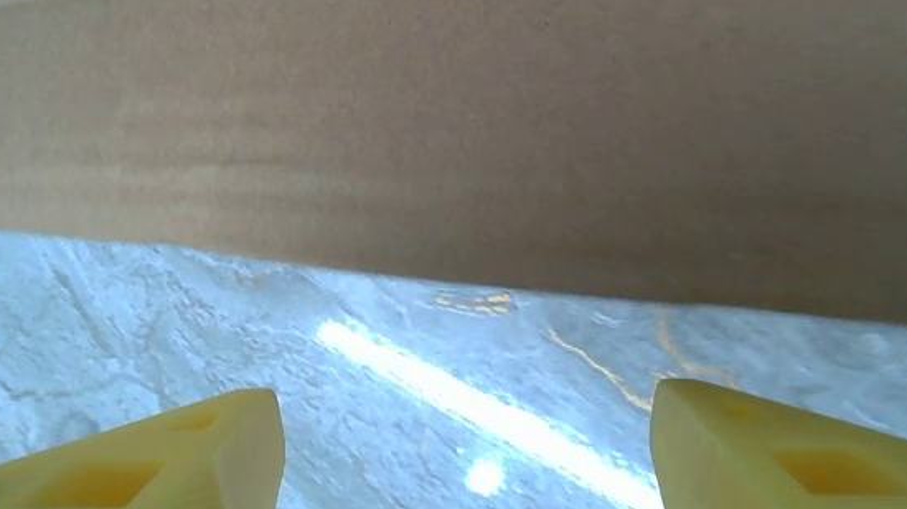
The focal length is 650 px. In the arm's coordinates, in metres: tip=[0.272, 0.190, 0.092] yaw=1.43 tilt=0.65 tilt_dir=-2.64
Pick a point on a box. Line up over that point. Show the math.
Box: at (457, 22)
Where the gripper would land: (594, 324)
Error right in the picture ≈ -0.035 m
Error up in the picture ≈ 0.082 m
Picture right, in the arm's axes = (cos(yaw), sin(yaw)) = (cos(1.43), sin(1.43)) = (0.140, 0.990)
Picture up, in the arm's axes = (-sin(yaw), cos(yaw)) = (-0.990, 0.140)
Move = error right · picture right + error up · picture up = -0.035 · (0.140, 0.990) + 0.082 · (-0.990, 0.140) = (-0.086, -0.023) m
Goal = tip + move = (0.272, 0.190) + (-0.086, -0.023) = (0.186, 0.167) m
Length of the move = √((-0.086)² + (-0.023)²) = 0.089 m
Lined up before the move (within 0.02 m)? 0.089 ≥ 0.02, so no
